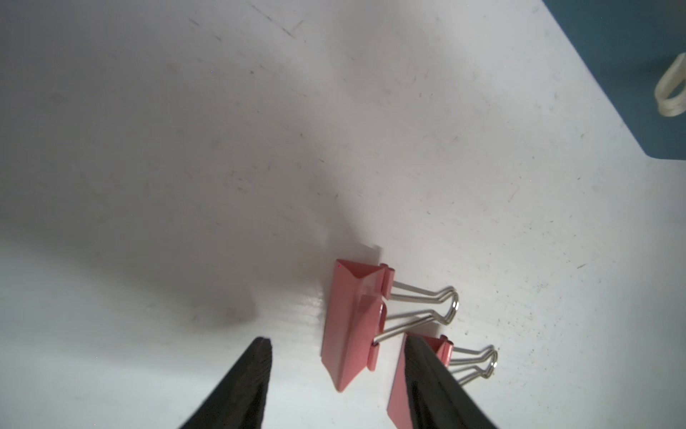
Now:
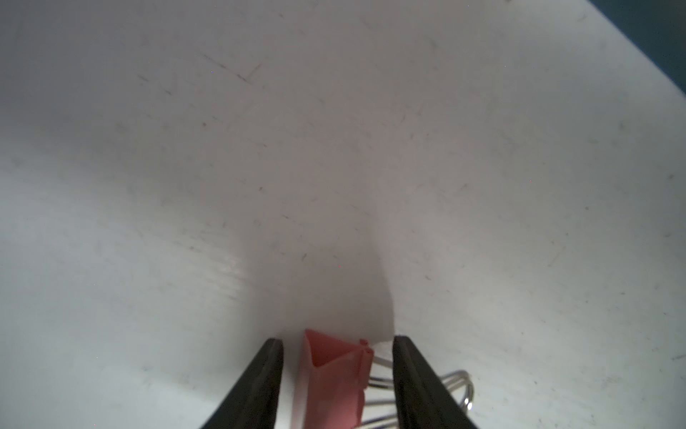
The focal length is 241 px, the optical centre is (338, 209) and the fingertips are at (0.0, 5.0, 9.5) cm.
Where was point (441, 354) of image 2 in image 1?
[436, 273]
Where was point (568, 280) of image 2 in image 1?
[519, 213]
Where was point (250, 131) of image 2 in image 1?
[293, 81]
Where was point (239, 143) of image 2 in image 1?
[284, 92]
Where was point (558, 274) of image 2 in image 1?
[513, 208]
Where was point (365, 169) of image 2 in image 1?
[385, 121]
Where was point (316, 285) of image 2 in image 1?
[346, 220]
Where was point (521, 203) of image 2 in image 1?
[492, 154]
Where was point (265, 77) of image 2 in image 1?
[306, 33]
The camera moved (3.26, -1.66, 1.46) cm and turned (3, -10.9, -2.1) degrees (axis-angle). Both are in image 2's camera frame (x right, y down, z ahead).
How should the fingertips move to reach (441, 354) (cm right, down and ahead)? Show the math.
Match in image 1: (436, 273)
Lens distortion: small
Without the rotation = (436, 273) rotated by (-3, 10.9, 2.1) degrees = (494, 299)
Parallax in y = 299 - 354 = -55 px
Pixels from centre = 299 - 209 = 90 px
Depth = (focal length * move down - pixels from centre * move ahead) / parallax = (241 * (-1.66) - 90 * 1.46) / (-55) = (-400.06 - 131.4) / (-55) = -531.46 / (-55) = 9.7 cm
Right of the camera ~ 4.1 cm
Down from the camera ~ 5.4 cm
Offset = (right, down, depth) - fingertips = (4.1, 5.4, 9.7) - (0.0, 5.0, 9.5) = (4.1, 0.4, 0.2) cm
Would the fingertips close on that exact spot? maybe
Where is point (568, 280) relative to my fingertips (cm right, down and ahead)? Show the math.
Match in image 1: (519, 213)
Lens distortion: small, but non-square pixels can throw off triangulation
Estimated depth ~ 10.7 cm
Right of the camera ~ 10.2 cm
Down from the camera ~ 3.0 cm
Offset = (right, down, depth) - fingertips = (10.2, 3.0, 10.7) - (0.0, 5.0, 9.5) = (10.2, -2.0, 1.2) cm
Would the fingertips close on that exact spot? no
